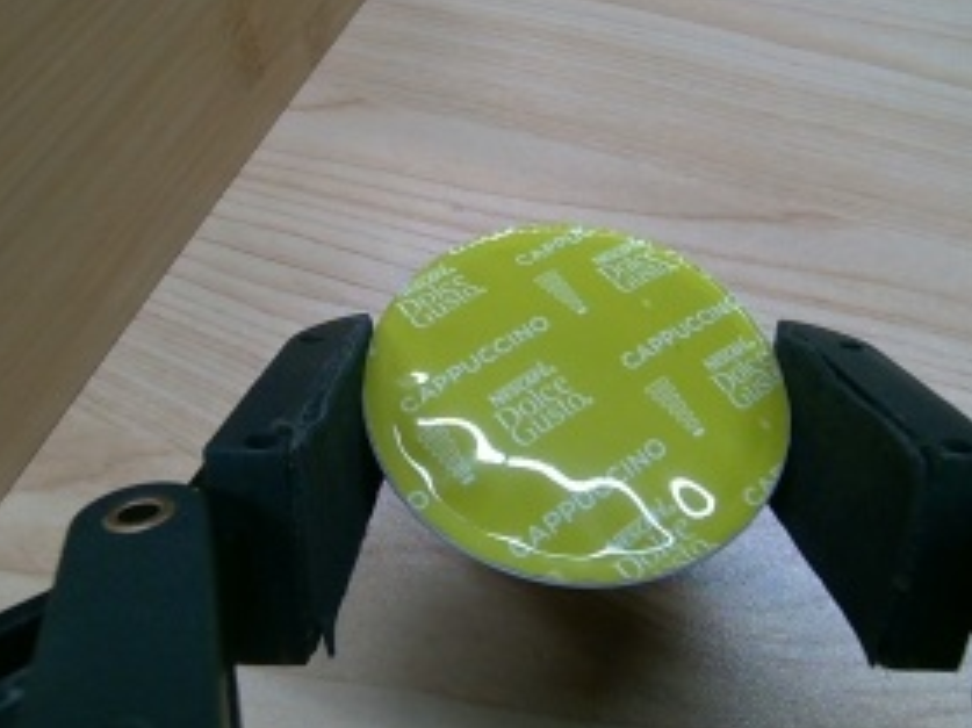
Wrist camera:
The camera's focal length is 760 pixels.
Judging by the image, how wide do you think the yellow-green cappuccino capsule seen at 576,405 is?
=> 47 millimeters
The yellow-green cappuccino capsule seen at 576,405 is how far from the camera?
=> 82 millimeters
